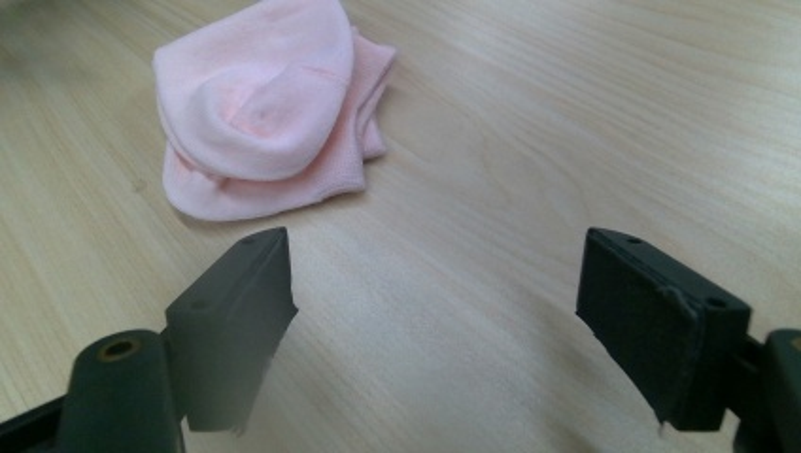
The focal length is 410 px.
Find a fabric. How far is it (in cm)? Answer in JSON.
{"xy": [293, 97], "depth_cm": 13.8}
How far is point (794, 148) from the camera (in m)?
0.14
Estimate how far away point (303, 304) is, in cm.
12.6
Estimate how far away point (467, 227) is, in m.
0.14
